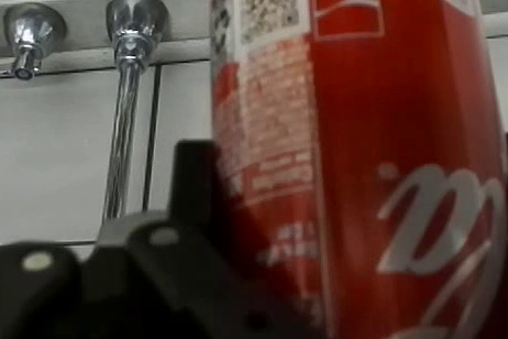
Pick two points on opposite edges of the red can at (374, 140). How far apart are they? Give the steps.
True size: about 5.0 cm
Edge pixels: (218, 168), (499, 118)
Size in pixels = sqrt((499 - 218)^2 + (168 - 118)^2) = 285 px
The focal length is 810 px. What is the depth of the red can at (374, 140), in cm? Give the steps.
Distance from the camera = focal length * true size / size in pixels = 810 * 5.0 / 285 = 14.2 cm
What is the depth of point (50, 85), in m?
0.79
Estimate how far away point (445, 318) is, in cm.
11.9
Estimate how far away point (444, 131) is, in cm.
13.2
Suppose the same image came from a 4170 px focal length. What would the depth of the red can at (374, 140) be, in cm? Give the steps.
Distance from the camera = focal length * true size / size in pixels = 4170 * 5.0 / 285 = 73.2 cm
